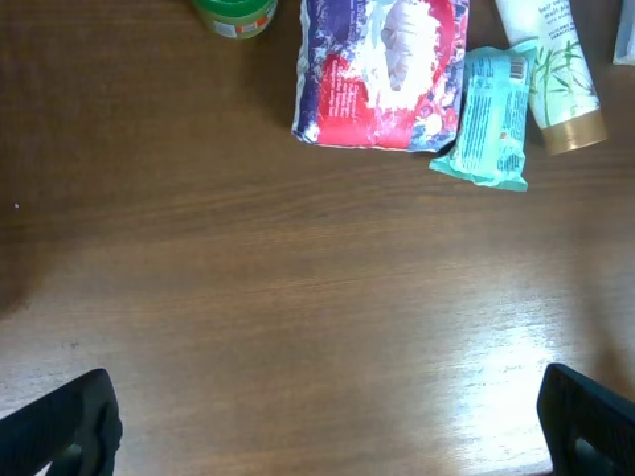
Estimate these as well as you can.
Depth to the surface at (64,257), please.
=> Depth: 37.4 cm.
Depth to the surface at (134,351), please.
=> Depth: 39.4 cm.
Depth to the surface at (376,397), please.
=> Depth: 42.5 cm.
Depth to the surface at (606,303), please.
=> Depth: 43.3 cm.
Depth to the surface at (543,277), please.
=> Depth: 42.1 cm.
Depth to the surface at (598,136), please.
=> Depth: 35.3 cm.
